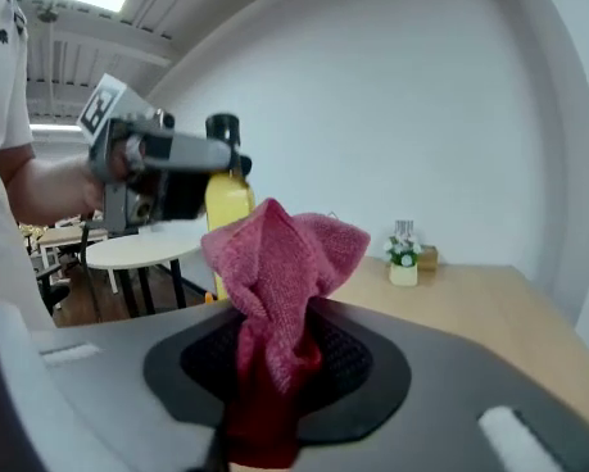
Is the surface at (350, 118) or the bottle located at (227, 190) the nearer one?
The bottle located at (227, 190)
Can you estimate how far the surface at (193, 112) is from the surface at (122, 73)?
1.894 m
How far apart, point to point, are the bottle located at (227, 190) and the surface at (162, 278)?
2.874 m
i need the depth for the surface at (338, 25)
0.712 m
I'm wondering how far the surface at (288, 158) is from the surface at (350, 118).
0.436 m
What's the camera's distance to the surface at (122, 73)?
1.583 m
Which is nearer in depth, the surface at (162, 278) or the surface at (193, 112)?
The surface at (193, 112)
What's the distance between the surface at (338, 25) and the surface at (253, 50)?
0.675 m
